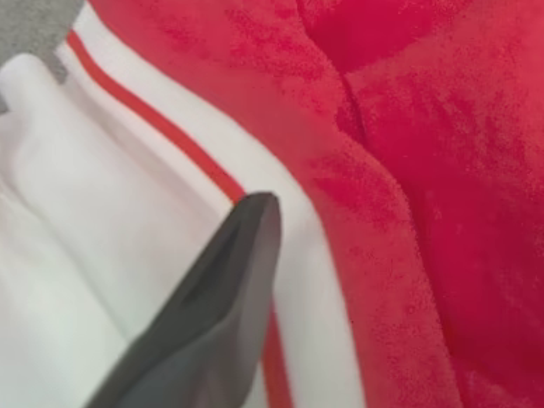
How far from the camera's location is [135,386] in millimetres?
76

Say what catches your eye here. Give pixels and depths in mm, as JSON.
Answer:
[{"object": "garment", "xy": [498, 107], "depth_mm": 112}]

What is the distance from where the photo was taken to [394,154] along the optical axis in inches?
4.84

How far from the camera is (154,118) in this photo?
0.137m

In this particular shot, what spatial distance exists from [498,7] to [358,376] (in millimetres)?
69

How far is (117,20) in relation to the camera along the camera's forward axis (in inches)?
5.64

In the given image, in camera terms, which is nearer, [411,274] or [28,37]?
[411,274]

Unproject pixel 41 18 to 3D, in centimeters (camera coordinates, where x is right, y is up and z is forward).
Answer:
(-6.1, 5.0, 19.3)

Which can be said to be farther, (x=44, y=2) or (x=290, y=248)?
(x=44, y=2)

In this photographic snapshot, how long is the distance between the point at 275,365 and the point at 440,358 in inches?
0.97

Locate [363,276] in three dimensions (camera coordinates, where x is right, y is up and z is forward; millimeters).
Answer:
(15, -12, 108)

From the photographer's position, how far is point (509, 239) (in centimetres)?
11.1

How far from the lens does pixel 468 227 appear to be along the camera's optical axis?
11.5 centimetres

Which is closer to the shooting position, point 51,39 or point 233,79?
point 233,79

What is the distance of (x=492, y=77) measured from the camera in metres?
0.113

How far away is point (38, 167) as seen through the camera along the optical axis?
139 millimetres

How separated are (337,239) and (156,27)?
5.9 cm

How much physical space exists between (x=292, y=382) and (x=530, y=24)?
7.2cm
